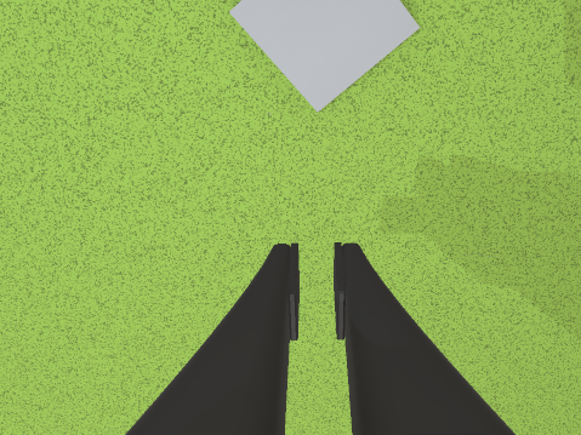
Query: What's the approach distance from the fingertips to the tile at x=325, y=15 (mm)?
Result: Around 147 mm forward.
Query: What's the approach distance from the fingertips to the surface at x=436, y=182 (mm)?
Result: Around 149 mm forward.
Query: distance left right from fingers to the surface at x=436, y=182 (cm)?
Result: 7.2 cm to the right, roughly.
